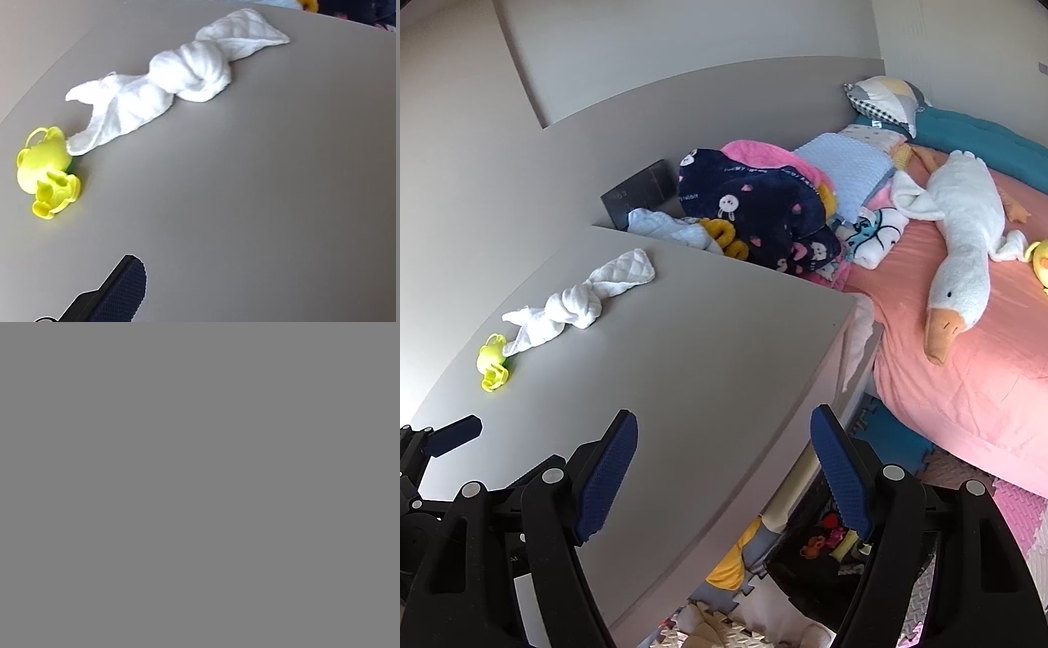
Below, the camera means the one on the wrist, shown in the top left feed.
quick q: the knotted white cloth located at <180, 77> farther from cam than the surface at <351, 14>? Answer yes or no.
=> No.
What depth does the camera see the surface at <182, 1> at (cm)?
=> 39.0 cm or so.
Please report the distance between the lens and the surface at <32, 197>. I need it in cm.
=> Around 25.8 cm.
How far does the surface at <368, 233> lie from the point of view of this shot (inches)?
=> 6.5 in.
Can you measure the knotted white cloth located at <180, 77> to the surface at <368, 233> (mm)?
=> Close to 168 mm.
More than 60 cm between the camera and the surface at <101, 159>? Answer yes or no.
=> No.
